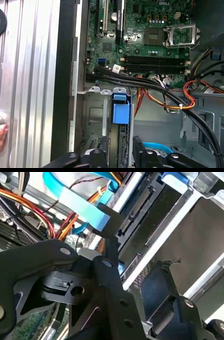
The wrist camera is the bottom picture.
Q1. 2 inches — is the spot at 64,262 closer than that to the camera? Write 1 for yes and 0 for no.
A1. 0

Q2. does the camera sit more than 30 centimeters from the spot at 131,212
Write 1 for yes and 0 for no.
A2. 0

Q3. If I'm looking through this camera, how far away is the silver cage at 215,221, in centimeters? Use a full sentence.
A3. The distance from the camera to the silver cage at 215,221 is 24 centimeters.

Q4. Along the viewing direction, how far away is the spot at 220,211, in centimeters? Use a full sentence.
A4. Seen from the camera, the spot at 220,211 lies at a depth of 24 centimeters.

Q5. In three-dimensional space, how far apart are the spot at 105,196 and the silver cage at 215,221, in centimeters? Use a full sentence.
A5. Taking depth into account, the spot at 105,196 and the silver cage at 215,221 are 11 centimeters apart.

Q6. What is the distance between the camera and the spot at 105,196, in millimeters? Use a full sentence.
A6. The spot at 105,196 appears at a camera distance of 245 millimeters.

